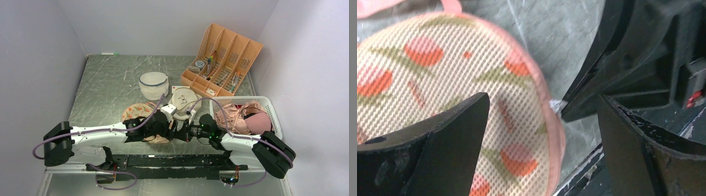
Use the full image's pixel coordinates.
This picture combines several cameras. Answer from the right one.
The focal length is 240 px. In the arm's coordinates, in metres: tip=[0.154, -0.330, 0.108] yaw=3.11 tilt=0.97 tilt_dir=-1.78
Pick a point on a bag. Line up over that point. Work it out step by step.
Bag: pixel (429, 75)
Where the gripper would land: (536, 97)
Gap right in the image ≈ -0.077 m
Gap up in the image ≈ 0.016 m
Image right, in the arm's axes = (cos(yaw), sin(yaw)) = (cos(3.11), sin(3.11)) = (-1.000, 0.032)
Image up, in the arm's axes = (-sin(yaw), cos(yaw)) = (-0.032, -1.000)
Move = gap right * image right + gap up * image up = -0.077 * (-1.000, 0.032) + 0.016 * (-0.032, -1.000) = (0.076, -0.018) m
Goal = tip + move = (0.154, -0.330) + (0.076, -0.018) = (0.230, -0.348) m
Length of the move = sqrt(0.076^2 + (-0.018)^2) = 0.078 m
Lined up before the move (within 0.02 m)? 0.078 >= 0.02, so no
